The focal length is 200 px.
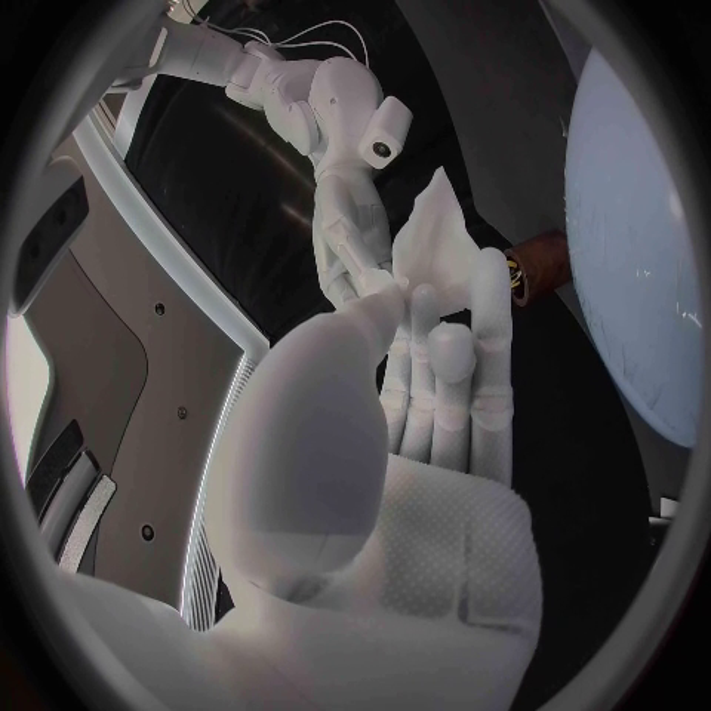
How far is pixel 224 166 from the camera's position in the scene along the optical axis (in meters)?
0.796

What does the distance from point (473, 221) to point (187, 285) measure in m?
1.827

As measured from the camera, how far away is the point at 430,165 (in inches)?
32.37

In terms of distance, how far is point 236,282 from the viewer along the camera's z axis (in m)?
1.307

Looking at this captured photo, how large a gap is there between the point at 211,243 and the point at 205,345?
57.7cm

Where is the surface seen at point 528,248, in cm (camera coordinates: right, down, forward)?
(26.9, -13.8, 23.2)

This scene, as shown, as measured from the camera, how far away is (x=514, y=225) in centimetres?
34.7

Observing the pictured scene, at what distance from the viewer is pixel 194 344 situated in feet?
3.518

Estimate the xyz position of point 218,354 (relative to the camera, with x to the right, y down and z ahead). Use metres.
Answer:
(-0.983, -0.014, 1.220)

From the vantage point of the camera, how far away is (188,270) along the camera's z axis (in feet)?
3.573

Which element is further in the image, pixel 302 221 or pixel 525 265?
pixel 302 221

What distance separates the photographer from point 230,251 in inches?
44.98

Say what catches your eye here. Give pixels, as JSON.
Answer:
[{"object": "mask", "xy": [437, 242]}, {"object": "balloon", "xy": [640, 239]}]

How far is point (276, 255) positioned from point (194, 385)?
0.856m

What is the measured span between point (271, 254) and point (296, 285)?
243 mm

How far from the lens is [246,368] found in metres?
1.404

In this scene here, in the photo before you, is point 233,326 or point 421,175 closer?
point 421,175

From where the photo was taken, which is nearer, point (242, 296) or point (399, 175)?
point (399, 175)
